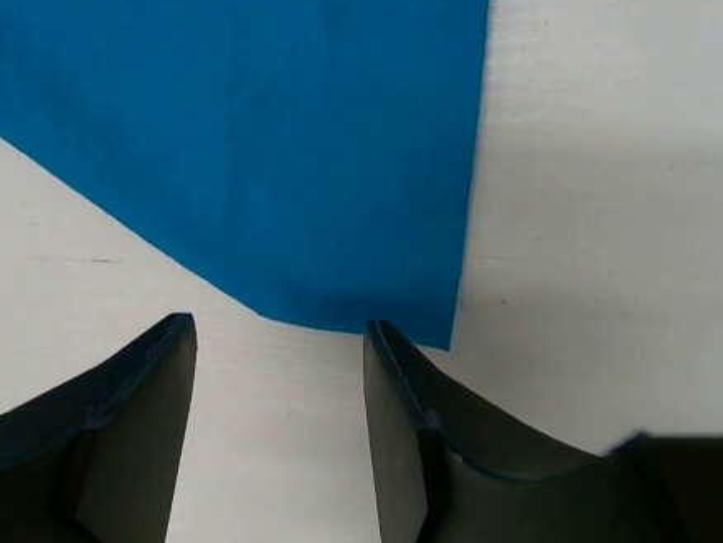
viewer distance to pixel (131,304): 23.3 cm.
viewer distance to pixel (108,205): 21.9 cm.
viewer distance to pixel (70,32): 19.7 cm.
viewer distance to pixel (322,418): 23.8 cm.
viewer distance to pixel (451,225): 20.3 cm.
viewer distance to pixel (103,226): 22.3 cm.
